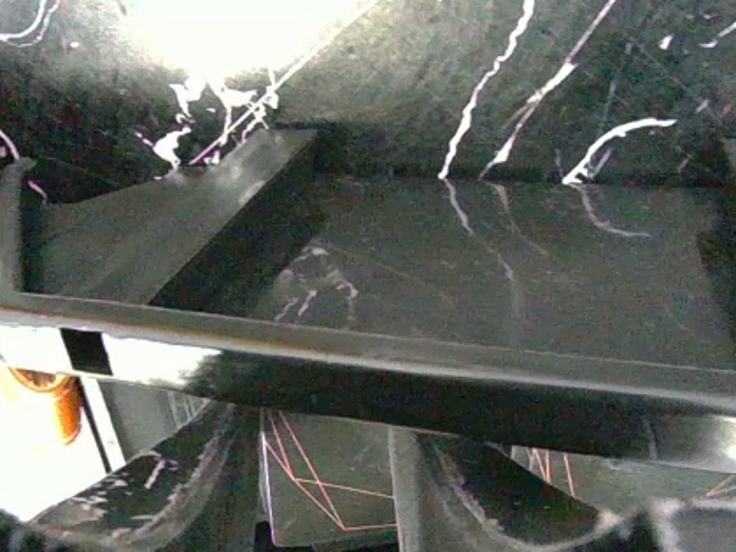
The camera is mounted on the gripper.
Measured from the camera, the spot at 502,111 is 13.7 centimetres away.
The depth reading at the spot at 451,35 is 13.2 centimetres.
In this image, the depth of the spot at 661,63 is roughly 12.5 centimetres.
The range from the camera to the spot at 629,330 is 9.6 centimetres.
